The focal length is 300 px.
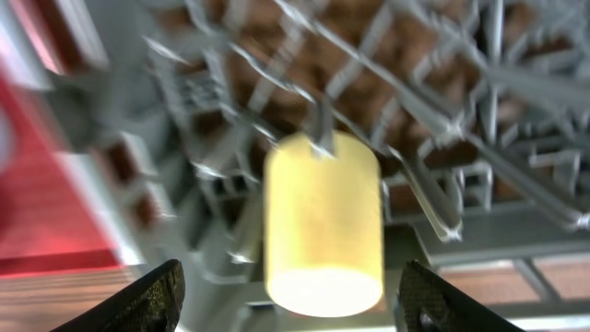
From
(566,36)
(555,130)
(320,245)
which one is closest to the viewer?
(320,245)

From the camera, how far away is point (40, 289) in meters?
0.328

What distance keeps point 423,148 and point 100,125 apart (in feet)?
0.648

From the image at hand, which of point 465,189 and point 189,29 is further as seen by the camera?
point 465,189

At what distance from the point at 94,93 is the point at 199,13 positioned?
8.1cm

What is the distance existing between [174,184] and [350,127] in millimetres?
125

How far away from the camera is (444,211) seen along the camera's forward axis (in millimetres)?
154

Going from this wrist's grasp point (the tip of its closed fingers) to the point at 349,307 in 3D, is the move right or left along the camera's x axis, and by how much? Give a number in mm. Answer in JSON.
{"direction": "right", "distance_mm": 30}

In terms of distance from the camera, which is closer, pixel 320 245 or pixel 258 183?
pixel 320 245

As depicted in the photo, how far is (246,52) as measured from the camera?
19.0 cm

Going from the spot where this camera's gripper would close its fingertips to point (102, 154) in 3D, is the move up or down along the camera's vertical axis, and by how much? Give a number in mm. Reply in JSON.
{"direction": "up", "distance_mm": 40}

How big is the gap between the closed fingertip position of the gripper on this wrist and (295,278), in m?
0.056

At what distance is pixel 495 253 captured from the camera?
184 millimetres

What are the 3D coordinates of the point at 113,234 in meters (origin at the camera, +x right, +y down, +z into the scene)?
(-0.090, 0.035, 0.150)

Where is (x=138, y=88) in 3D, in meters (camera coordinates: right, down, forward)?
(-0.092, -0.046, 0.178)

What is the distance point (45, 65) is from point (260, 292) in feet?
0.551

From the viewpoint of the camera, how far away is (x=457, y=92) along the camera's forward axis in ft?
0.628

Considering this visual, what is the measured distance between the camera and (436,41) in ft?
0.596

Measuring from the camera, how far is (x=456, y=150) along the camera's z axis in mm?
207

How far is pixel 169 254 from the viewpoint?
0.586 feet

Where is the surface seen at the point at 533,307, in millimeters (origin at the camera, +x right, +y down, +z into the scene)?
(125, 74, 154)

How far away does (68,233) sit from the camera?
0.932 feet

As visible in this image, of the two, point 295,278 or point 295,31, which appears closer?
point 295,278

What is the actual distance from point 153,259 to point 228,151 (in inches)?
2.88

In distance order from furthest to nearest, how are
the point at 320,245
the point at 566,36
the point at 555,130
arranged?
1. the point at 555,130
2. the point at 566,36
3. the point at 320,245

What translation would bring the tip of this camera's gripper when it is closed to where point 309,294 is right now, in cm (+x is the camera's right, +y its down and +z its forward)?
(0.9, 3.1, 5.7)

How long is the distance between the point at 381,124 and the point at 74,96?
0.176m
